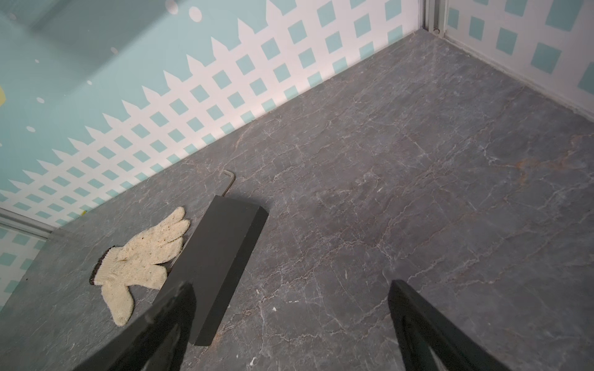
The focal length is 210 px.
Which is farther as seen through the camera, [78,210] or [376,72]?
[78,210]

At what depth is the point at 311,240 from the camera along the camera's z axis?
25.1 centimetres

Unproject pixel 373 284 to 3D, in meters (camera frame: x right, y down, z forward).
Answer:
(0.078, 0.096, 0.199)

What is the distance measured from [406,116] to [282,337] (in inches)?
11.73

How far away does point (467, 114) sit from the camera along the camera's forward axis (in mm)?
253

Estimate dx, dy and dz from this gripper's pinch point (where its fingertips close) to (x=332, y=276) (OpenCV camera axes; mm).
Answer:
(44, 47, 124)

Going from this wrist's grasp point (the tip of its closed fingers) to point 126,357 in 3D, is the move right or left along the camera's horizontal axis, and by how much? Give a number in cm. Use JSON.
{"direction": "left", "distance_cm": 4.6}

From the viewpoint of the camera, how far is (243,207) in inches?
11.53

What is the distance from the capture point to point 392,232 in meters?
0.217

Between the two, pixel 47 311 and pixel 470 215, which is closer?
pixel 470 215

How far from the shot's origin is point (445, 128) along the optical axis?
25.5 centimetres

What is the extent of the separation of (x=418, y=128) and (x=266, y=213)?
230mm

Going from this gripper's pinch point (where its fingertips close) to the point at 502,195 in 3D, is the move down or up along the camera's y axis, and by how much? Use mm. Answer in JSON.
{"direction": "up", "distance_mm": 35}

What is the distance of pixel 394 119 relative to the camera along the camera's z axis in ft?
0.973

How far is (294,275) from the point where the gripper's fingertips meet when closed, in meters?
0.153

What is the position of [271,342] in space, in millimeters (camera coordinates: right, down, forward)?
(-20, 155, 209)

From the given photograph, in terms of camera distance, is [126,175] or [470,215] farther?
[126,175]

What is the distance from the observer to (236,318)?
0.238 metres

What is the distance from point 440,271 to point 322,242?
0.371 feet

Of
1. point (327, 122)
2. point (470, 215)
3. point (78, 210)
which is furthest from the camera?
point (78, 210)

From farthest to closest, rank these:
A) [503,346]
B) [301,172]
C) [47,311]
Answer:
[47,311]
[301,172]
[503,346]

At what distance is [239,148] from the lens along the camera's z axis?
0.432 metres

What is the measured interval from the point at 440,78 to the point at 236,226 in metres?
0.350

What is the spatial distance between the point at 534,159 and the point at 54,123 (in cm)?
81.4

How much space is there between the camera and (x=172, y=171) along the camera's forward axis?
50.8 centimetres

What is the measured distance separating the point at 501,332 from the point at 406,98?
0.268 m

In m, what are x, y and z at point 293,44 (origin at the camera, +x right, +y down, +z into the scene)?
(0.003, -0.252, 0.420)
